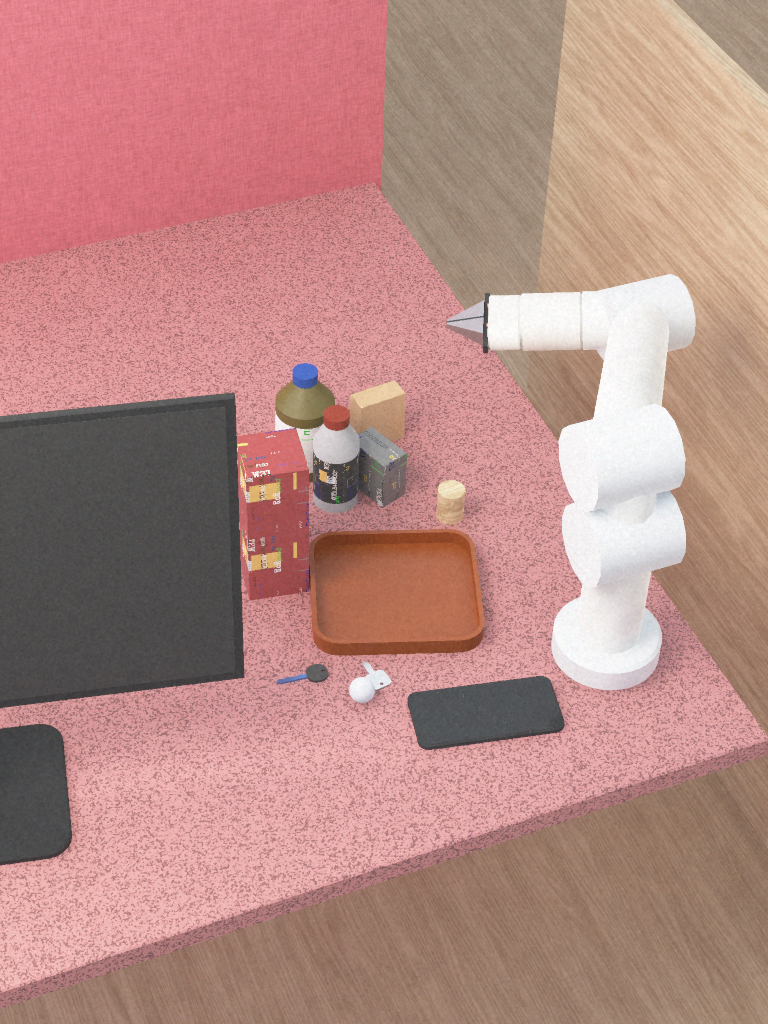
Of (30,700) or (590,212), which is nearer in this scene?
(30,700)

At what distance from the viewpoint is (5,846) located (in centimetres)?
194.4

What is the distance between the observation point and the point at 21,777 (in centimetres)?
200.7

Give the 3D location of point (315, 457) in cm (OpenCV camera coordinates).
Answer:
(-7.9, -6.3, 226.9)

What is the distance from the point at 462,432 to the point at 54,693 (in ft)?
2.364

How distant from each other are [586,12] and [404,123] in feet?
4.877

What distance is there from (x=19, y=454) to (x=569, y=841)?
1391 mm

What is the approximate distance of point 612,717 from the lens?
82.64 inches

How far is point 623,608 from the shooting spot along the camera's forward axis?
2069 millimetres

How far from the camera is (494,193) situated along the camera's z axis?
13.080ft

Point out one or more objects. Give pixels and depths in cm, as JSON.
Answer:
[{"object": "phone", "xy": [485, 712], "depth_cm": 208.8}, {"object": "key", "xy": [377, 677], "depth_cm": 212.6}]

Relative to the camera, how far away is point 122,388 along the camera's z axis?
246.2cm

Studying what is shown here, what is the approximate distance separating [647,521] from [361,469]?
0.435m

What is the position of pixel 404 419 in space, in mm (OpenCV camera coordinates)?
(25, -112, 2389)

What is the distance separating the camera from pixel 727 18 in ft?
14.804

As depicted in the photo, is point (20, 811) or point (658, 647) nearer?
point (20, 811)

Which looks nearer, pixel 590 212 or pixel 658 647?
pixel 658 647

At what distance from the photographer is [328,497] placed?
2.296 m
